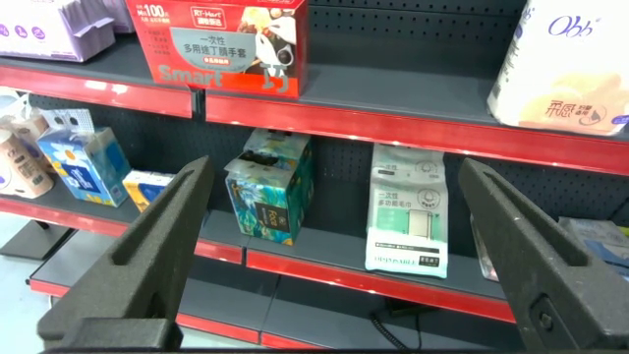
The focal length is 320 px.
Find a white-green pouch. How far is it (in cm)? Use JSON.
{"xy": [407, 221], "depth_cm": 68.4}
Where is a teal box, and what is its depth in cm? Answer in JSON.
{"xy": [84, 153], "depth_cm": 67.7}
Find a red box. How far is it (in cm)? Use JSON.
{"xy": [223, 44], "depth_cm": 42.3}
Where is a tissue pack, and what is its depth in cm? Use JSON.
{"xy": [560, 91], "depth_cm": 37.0}
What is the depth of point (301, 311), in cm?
93.7
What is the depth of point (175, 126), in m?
0.85
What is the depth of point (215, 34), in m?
0.42
